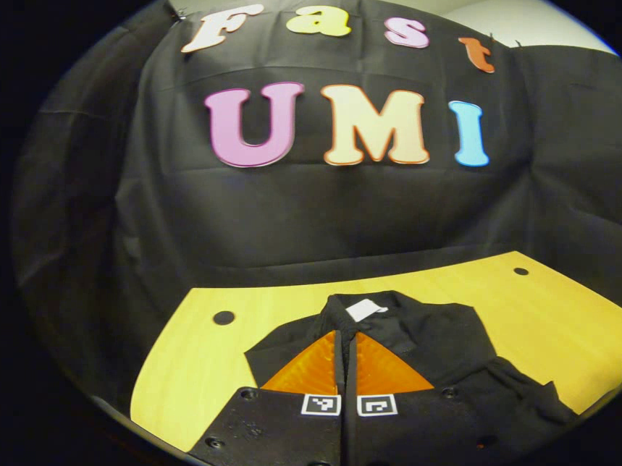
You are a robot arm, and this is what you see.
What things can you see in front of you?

I can see colourful letters on a black backdrop, a yellow table, a black garment and my gripper's orange fingers with square markers.

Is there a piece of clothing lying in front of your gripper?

Yes, a garment is lying on the table in front of my gripper.

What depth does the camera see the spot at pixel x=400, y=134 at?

60.0 centimeters.

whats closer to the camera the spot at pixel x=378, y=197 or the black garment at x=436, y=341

The black garment at x=436, y=341.

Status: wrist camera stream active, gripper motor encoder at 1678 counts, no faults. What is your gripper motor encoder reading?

My gripper motor encoder reads 1678 counts.

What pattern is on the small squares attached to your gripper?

They have a blocky black-and-white pattern, like fiducial markers.

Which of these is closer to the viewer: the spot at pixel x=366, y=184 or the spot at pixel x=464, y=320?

The spot at pixel x=464, y=320.

